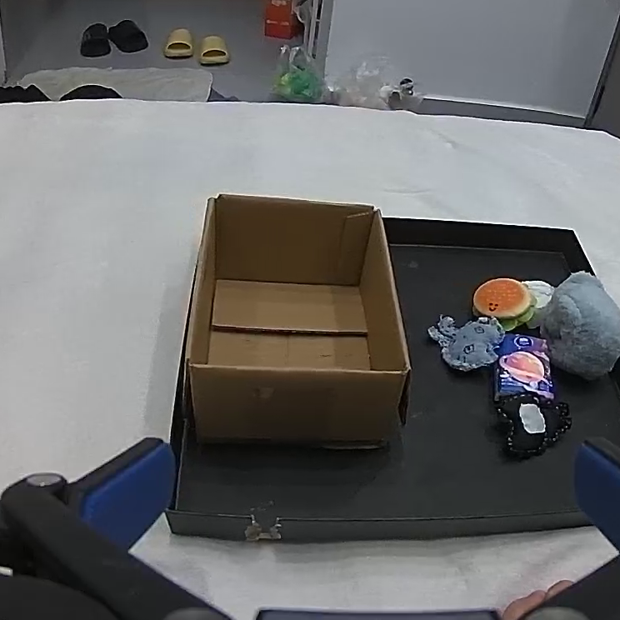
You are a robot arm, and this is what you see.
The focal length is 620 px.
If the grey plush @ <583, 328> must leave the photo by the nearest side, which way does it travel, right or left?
right
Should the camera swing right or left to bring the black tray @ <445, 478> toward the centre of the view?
right
